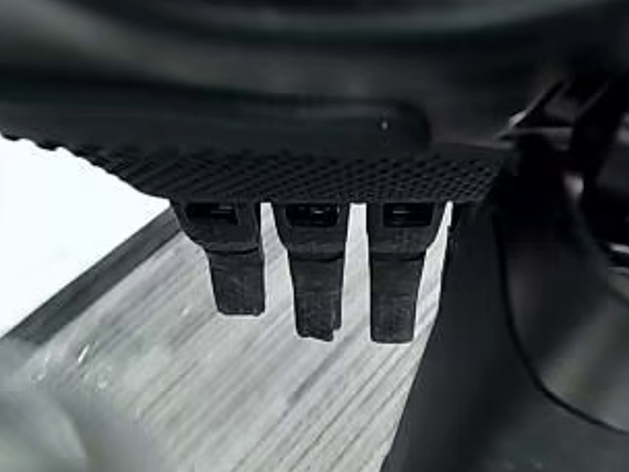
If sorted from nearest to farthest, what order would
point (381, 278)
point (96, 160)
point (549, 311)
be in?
point (549, 311) < point (96, 160) < point (381, 278)

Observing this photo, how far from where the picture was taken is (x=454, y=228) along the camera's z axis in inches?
2.64

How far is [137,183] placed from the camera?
0.09 m

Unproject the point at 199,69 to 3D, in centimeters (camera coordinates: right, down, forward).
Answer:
(-0.9, -1.4, 5.6)

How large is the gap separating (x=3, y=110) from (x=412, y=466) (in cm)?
5.3

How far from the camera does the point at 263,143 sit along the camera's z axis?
0.215ft

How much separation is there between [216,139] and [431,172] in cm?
2.7

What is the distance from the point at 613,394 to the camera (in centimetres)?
4.9

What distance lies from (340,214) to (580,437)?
0.275 feet

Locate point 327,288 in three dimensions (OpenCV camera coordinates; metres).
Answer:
(0.004, 0.014, 0.167)

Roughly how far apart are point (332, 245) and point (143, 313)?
487 mm

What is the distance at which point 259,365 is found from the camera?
61.4cm

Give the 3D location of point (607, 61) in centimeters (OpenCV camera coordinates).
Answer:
(2.4, -1.4, 5.1)

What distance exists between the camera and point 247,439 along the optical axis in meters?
0.59

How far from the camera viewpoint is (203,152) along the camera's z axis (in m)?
0.08

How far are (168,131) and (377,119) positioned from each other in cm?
2.1

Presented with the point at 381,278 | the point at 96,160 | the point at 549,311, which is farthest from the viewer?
the point at 381,278

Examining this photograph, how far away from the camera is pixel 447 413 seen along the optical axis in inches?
2.28

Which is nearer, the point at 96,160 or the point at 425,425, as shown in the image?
the point at 425,425

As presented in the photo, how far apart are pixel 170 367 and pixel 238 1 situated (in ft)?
1.87

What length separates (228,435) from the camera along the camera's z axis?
1.918ft

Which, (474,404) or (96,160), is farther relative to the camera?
(96,160)

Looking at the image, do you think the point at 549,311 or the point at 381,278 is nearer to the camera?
the point at 549,311
